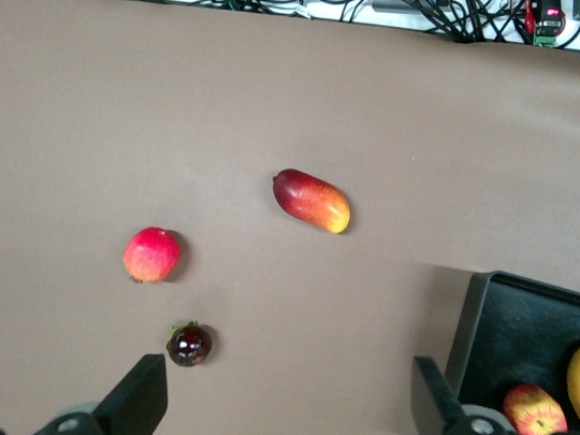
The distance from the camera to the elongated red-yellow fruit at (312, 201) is 57 cm.
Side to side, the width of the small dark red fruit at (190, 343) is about 6 cm.
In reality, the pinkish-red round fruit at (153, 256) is 8 cm wide.
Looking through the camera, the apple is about 52 cm away.
